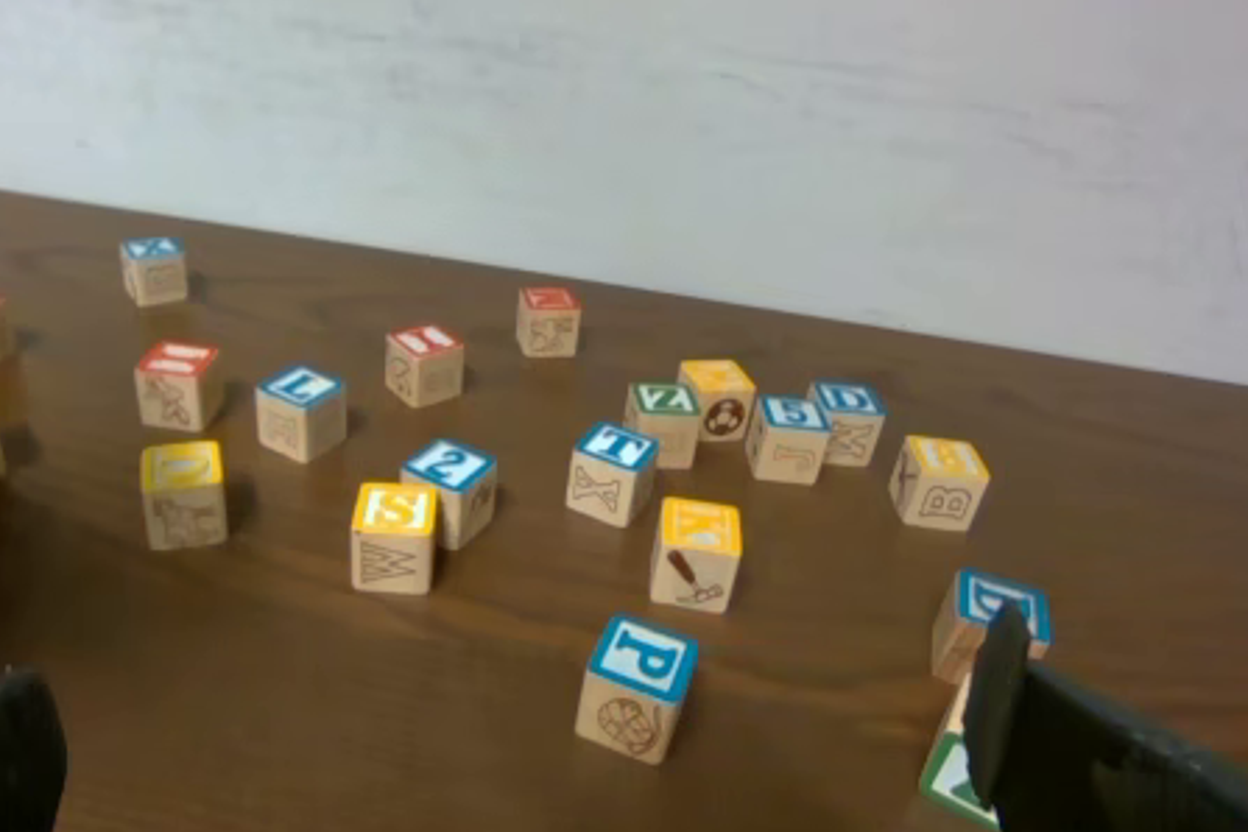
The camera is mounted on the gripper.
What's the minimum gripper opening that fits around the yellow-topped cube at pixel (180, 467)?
Approximately 2.9 cm
